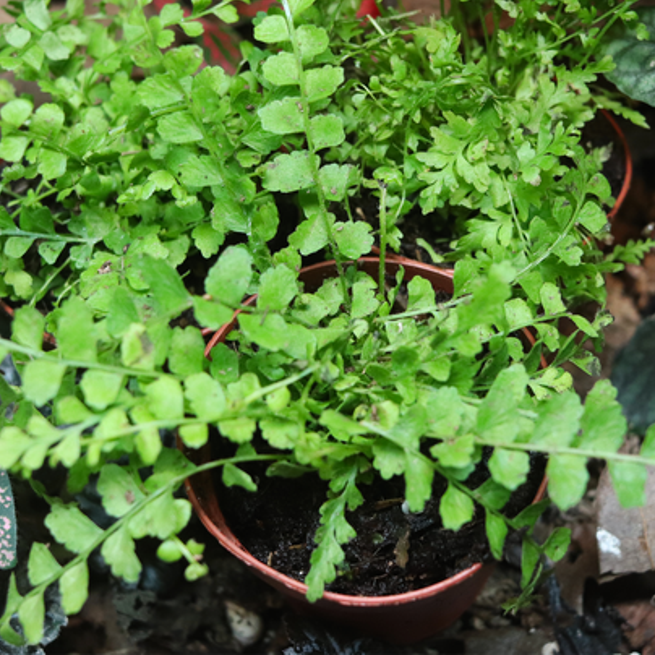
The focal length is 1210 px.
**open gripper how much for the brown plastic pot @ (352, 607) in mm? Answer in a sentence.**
I'd put it at 88 millimetres.

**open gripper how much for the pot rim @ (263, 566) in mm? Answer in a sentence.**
I'd put it at 77 millimetres.

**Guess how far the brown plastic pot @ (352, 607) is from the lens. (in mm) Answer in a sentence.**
It's roughly 273 millimetres from the lens.

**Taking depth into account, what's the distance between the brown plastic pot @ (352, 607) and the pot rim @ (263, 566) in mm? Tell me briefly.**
Looks like 23 millimetres.

